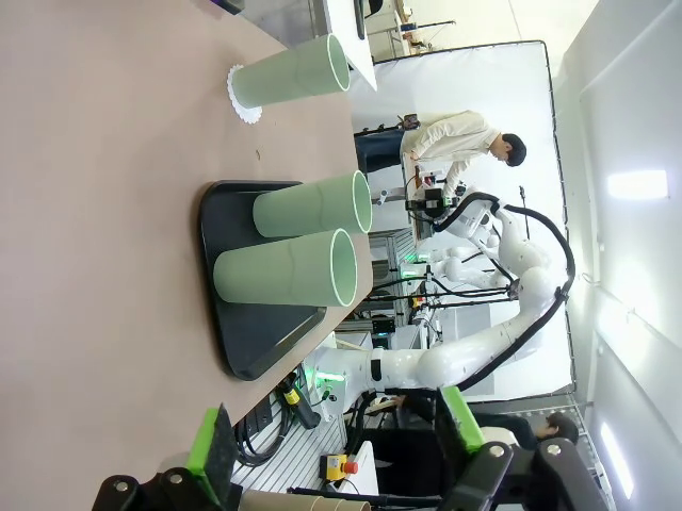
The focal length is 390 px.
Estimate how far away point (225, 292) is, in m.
0.44
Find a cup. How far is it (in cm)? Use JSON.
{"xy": [335, 202], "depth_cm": 48.0}
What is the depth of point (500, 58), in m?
3.28
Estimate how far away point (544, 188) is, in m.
3.49
